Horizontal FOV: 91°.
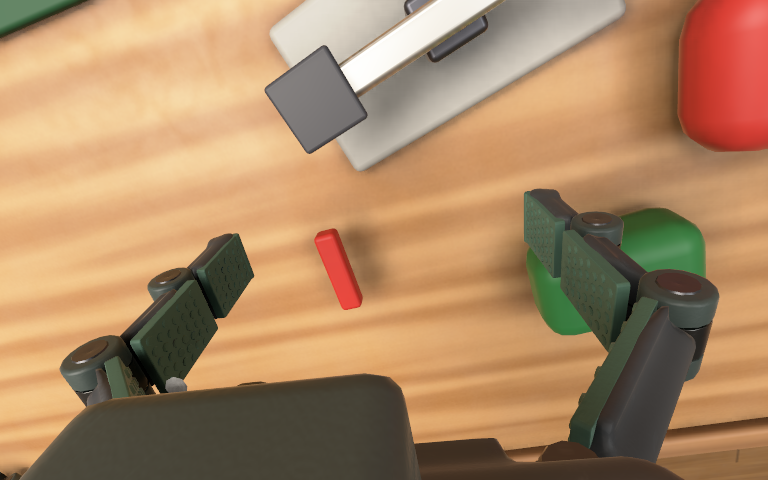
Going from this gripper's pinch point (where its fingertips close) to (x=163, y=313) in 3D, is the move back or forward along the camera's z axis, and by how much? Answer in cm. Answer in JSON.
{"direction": "back", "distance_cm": 4.9}

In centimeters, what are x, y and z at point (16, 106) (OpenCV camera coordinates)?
(-22.6, -8.2, 23.1)

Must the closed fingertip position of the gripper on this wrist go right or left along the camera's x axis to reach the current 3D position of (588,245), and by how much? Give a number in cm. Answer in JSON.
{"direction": "right", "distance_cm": 6.5}

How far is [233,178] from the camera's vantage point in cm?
24.2

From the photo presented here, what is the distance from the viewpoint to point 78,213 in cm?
26.1

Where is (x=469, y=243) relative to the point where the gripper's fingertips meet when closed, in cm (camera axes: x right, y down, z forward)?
(5.9, 0.2, 7.8)

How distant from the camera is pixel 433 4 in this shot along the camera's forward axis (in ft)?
0.488

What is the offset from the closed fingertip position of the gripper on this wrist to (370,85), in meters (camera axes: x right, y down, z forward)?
(-0.004, -0.067, -0.009)

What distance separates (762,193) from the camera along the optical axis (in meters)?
0.224

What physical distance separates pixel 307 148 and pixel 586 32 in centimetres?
14.9

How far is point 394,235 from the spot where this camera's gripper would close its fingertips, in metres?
0.080

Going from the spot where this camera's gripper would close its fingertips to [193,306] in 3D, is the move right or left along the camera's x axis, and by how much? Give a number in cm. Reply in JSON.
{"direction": "left", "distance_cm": 6.8}

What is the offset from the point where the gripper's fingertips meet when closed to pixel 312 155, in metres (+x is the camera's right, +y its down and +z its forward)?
(-0.042, -0.052, 0.060)

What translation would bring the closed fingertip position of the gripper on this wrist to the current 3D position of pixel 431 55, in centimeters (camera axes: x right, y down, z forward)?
(2.3, -8.0, -0.8)

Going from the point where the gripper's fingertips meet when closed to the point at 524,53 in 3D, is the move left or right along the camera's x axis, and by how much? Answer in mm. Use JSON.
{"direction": "right", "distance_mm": 73}

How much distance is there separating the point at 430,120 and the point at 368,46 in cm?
6.3

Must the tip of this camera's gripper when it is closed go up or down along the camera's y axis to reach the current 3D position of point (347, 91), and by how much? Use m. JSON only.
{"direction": "up", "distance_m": 0.064}

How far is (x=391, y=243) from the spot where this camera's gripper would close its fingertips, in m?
0.083

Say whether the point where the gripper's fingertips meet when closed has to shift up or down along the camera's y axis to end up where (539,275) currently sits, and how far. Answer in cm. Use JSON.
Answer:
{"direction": "down", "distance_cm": 2.1}

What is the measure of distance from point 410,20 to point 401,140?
0.231 feet
